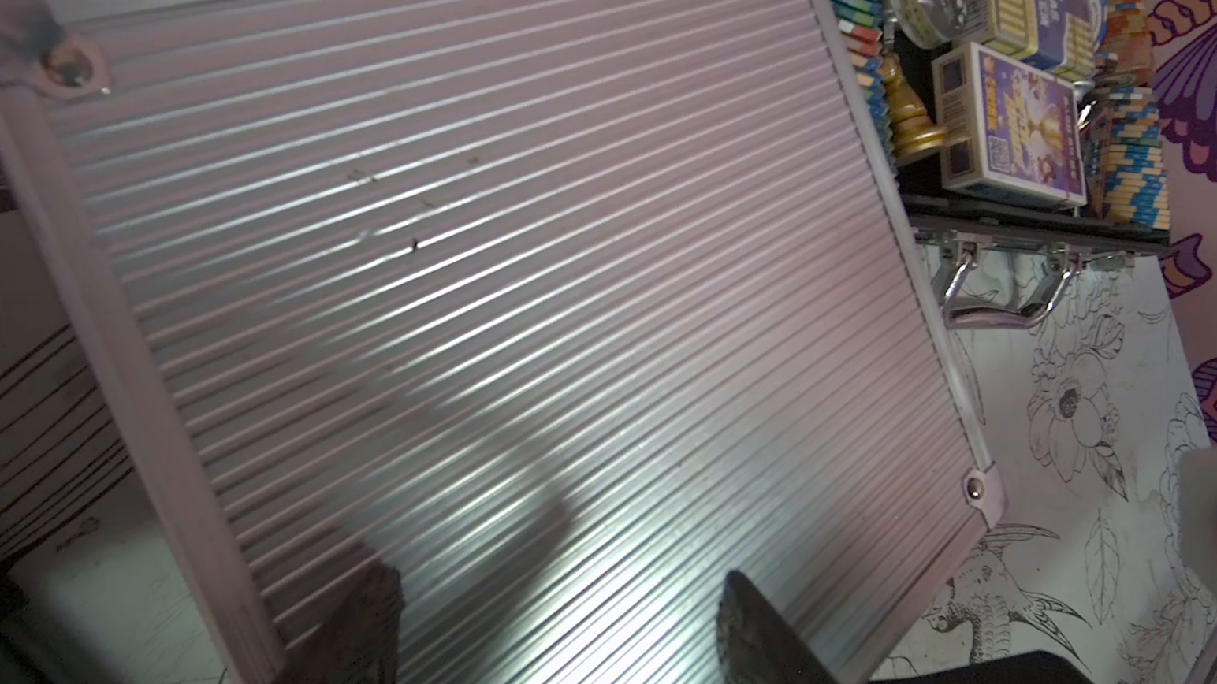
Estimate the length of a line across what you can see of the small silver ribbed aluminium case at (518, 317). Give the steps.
Real span ≈ 20.5 cm
Endpoints: (131, 453), (894, 187)
Span in the image = √((894 − 131)² + (453 − 187)²) = 808 px
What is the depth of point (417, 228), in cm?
10.8
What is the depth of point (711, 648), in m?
0.12
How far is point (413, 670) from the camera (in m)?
0.10
